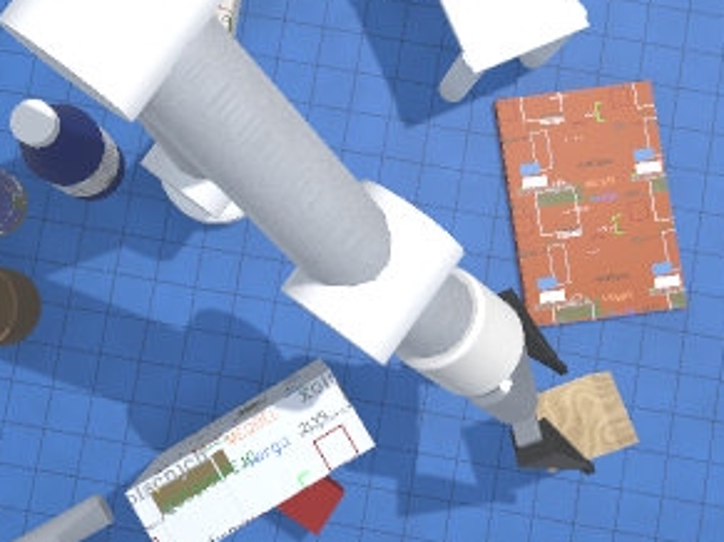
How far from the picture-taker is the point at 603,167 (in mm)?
984

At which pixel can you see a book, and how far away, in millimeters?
[590,205], 982 millimeters

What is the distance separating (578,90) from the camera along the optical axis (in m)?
0.986

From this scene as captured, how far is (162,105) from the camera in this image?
504 mm

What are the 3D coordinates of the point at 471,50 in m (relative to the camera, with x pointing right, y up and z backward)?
(0.083, 0.168, -0.856)

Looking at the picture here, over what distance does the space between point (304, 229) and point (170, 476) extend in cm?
25.1

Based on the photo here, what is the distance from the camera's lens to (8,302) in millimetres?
951

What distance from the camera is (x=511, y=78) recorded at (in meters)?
0.993

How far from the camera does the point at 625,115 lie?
98.8 centimetres

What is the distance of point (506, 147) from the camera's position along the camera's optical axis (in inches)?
38.55

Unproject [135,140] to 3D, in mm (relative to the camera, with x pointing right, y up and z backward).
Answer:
(-198, 114, -968)

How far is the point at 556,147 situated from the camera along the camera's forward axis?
982mm
